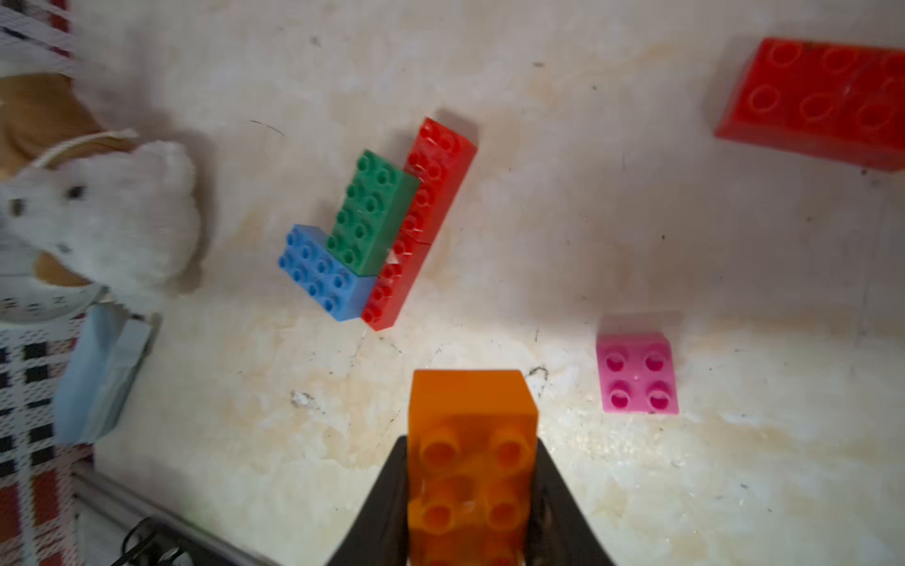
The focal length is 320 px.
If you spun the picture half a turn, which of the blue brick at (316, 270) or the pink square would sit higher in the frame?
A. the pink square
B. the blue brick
A. the pink square
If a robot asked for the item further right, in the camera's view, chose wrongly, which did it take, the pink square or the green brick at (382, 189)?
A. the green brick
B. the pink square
A. the green brick
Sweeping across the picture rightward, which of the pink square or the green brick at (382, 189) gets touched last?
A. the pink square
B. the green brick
A. the pink square
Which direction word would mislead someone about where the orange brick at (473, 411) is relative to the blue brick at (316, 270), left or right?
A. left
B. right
A. left
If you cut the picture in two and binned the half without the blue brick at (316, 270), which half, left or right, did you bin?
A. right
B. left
A. right
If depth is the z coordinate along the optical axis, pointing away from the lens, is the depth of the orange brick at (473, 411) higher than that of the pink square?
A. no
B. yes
A. no
